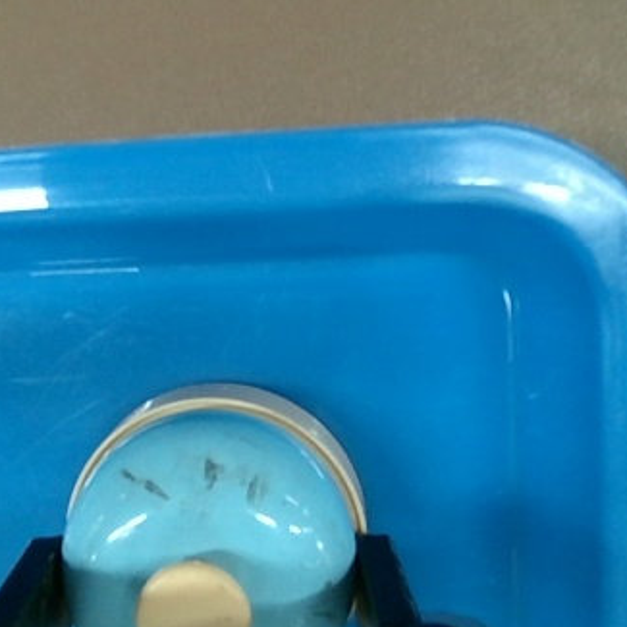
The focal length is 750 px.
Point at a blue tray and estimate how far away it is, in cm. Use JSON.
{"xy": [612, 408], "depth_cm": 12.9}
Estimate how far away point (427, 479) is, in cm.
16.1
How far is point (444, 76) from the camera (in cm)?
15.8
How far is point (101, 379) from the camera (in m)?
0.170
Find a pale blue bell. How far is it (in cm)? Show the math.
Location: (211, 554)
Edge pixels: (66, 525), (353, 574)
Size in the image = √((353 − 66)² + (574 − 525)²) = 291 px
Real size ≈ 5.4 cm
Depth = focal length × real size / size in the image = 750 × 5.4 / 291 = 13.9 cm
